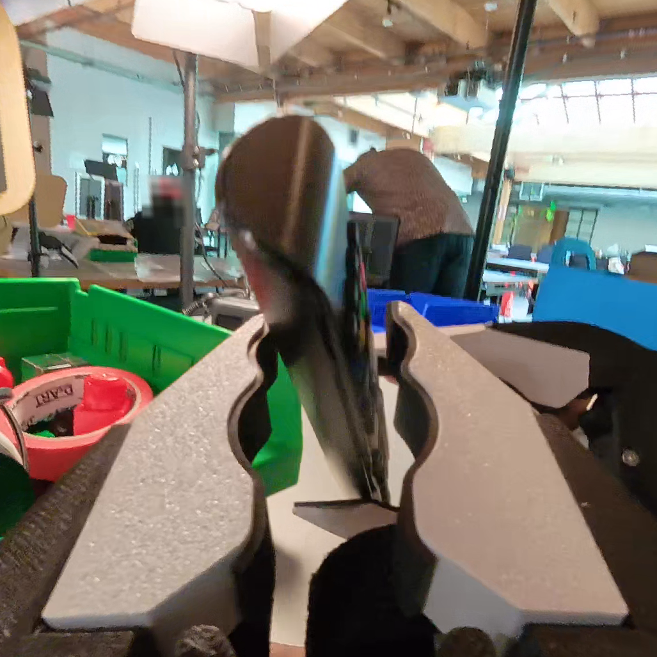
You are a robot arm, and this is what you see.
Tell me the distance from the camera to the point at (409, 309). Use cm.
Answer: 12.9 cm
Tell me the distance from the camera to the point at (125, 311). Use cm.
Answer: 41.2 cm
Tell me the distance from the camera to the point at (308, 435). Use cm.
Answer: 43.3 cm
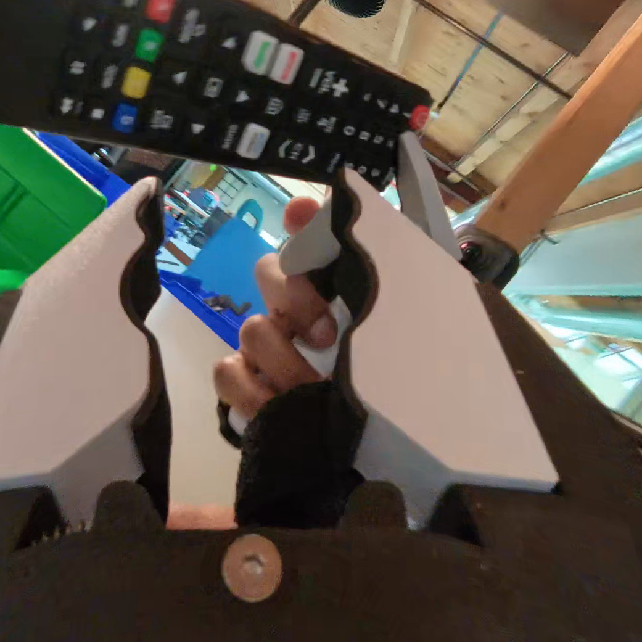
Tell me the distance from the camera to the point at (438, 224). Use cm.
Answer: 18.1 cm
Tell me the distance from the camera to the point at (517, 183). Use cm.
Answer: 179.0 cm
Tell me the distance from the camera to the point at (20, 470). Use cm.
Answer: 6.3 cm
